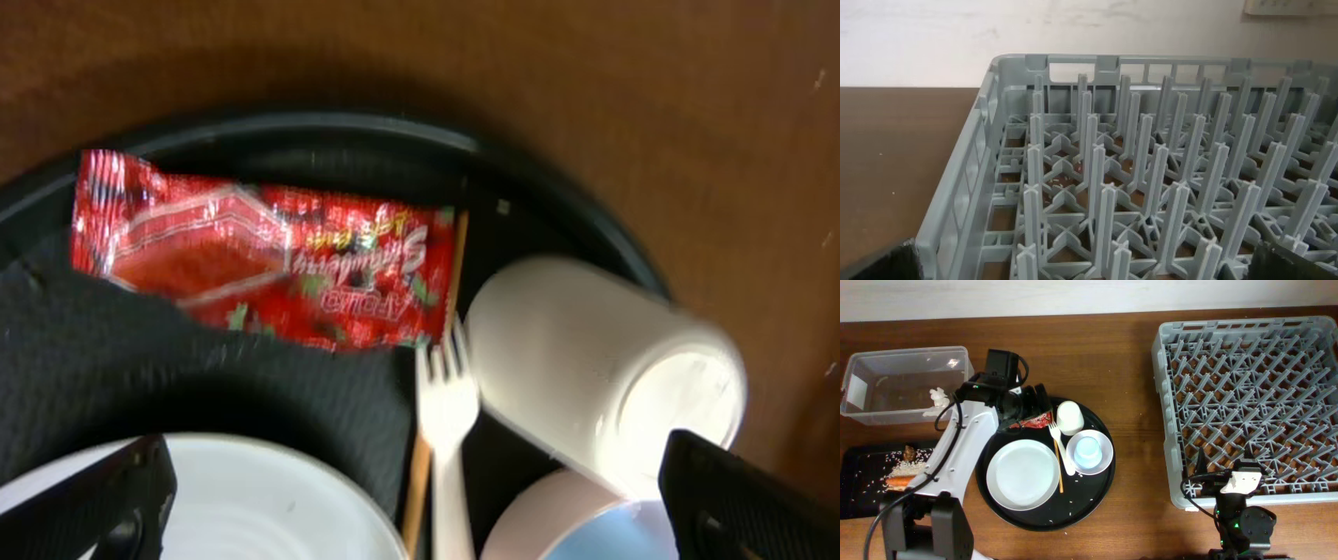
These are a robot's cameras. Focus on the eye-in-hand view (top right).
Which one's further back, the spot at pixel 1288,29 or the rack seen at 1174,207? The spot at pixel 1288,29, it's more distant.
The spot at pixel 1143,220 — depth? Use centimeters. 32 cm or so.
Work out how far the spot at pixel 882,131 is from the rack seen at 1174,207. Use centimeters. Straight line: 41 cm.
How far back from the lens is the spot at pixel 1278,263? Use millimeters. About 83 mm from the camera.
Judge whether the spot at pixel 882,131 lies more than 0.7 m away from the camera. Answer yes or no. No.
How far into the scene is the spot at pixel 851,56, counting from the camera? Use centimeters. Looks like 56 cm.
